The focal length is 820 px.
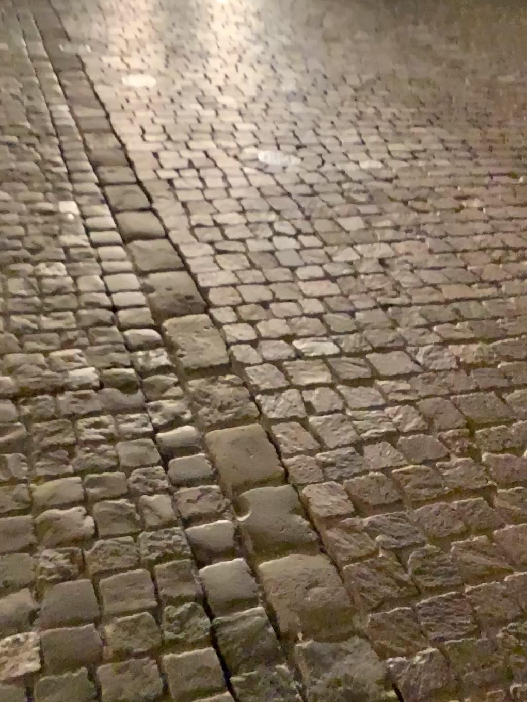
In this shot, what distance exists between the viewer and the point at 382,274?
2.61 metres

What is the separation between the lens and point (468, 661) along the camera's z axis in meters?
1.46

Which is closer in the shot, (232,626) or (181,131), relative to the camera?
(232,626)

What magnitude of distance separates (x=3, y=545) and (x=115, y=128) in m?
2.40

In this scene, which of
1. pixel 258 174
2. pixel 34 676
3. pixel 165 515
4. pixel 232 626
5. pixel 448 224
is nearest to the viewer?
pixel 34 676

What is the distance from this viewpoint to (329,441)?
192 cm

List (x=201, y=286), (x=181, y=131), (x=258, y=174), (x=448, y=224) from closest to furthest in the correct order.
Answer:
1. (x=201, y=286)
2. (x=448, y=224)
3. (x=258, y=174)
4. (x=181, y=131)

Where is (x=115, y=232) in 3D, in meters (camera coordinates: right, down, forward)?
(-0.49, -0.39, 2.71)

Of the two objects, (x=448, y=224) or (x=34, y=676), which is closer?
(x=34, y=676)

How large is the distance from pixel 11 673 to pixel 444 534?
2.84ft

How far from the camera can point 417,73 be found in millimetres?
4728

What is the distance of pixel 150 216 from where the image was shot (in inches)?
111

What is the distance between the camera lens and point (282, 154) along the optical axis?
343 centimetres

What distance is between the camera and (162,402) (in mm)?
1986

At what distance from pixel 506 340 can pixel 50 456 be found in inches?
51.7

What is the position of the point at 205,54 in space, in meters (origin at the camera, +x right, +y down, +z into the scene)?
(-0.34, -1.71, 4.63)

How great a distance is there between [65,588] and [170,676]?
0.26 metres

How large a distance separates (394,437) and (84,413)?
0.72m

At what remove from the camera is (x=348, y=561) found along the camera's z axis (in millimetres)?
1628

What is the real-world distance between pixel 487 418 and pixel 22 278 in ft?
4.44

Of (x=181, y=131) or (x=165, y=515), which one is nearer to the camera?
(x=165, y=515)

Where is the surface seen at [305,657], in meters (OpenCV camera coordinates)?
(0.07, 0.52, 1.45)

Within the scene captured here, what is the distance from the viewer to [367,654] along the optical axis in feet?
4.79
